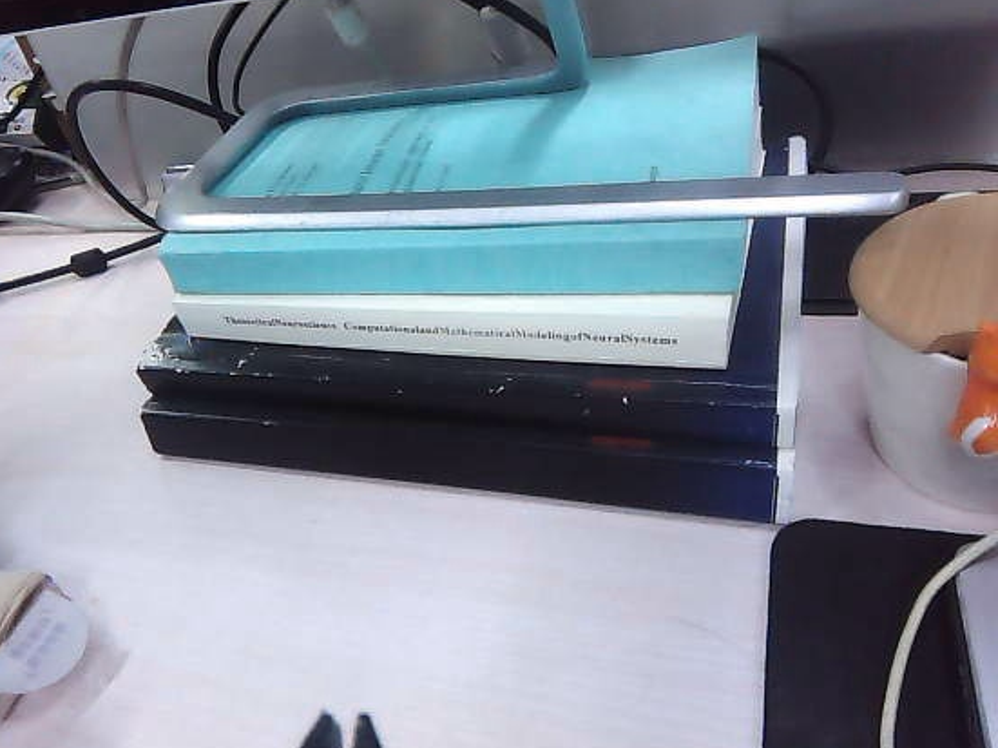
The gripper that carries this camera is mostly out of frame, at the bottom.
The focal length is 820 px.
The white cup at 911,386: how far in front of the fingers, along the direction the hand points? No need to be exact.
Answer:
180mm
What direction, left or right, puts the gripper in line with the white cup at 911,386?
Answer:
right
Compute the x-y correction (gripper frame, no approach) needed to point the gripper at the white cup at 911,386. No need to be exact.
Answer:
166mm right, 55mm down
